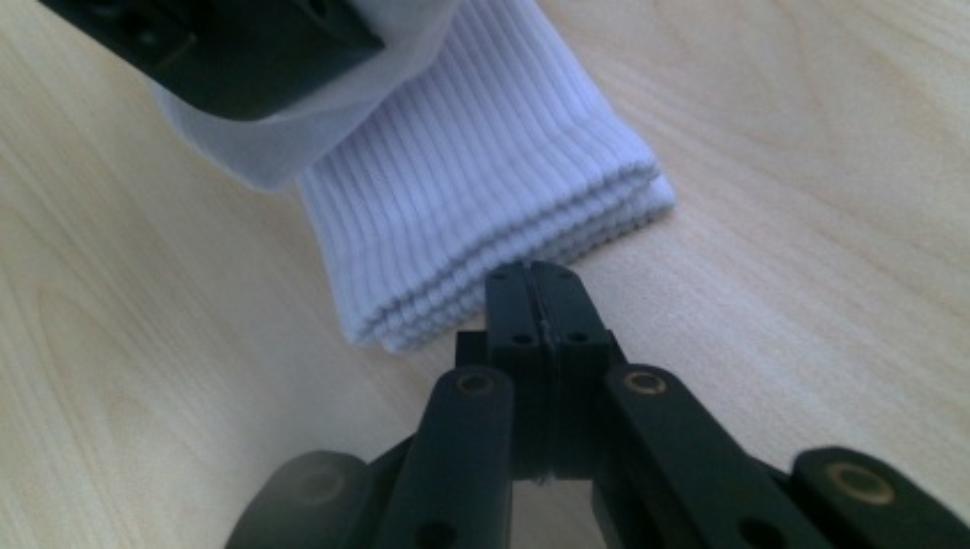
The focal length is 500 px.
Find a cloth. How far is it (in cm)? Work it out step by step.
Pixel: (493, 172)
Opposite edges: (318, 239), (596, 90)
Span in the image = √((596 - 318)² + (239 - 90)²) = 315 px
Real span ≈ 6.9 cm
Depth = focal length · real span / span in the image = 500 · 6.9 / 315 = 11.0 cm
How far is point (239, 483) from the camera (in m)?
0.119
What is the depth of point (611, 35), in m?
0.124
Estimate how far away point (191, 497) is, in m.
0.121
